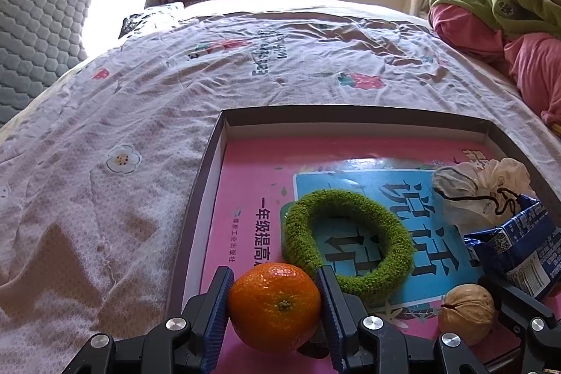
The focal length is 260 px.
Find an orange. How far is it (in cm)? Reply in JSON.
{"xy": [274, 305], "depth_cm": 9.3}
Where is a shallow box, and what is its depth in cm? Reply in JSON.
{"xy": [212, 152], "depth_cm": 19.1}
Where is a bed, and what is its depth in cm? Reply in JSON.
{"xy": [79, 152], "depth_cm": 21.3}
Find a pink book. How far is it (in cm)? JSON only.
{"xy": [239, 186], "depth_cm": 19.5}
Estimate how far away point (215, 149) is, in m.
0.198
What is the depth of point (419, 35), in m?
0.555
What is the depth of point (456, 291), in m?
0.105
